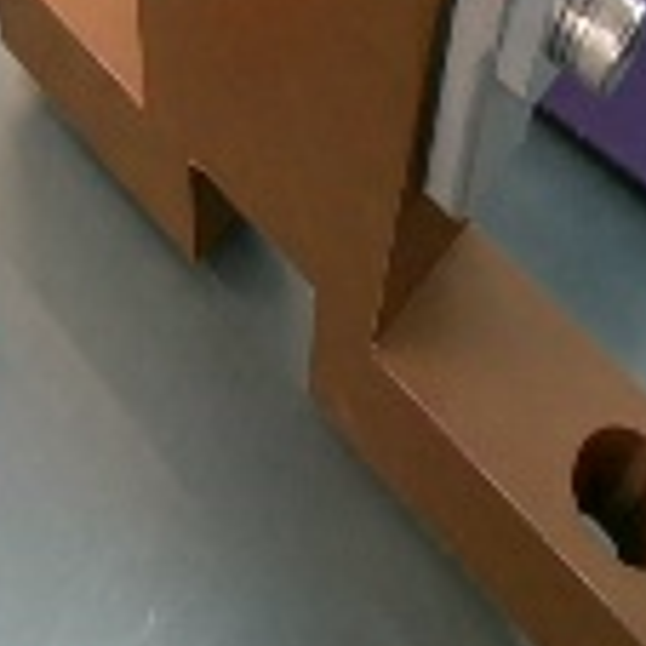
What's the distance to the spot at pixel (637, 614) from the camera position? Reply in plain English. Roughly 150 mm from the viewpoint.
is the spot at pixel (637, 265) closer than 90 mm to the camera No
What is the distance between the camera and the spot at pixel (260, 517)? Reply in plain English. About 192 mm from the camera.
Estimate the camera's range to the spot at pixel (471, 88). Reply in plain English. I'd say 116 mm.
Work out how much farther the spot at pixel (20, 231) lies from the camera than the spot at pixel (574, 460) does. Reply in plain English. It's 53 mm deeper.
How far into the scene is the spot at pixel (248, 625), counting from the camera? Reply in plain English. Close to 184 mm.
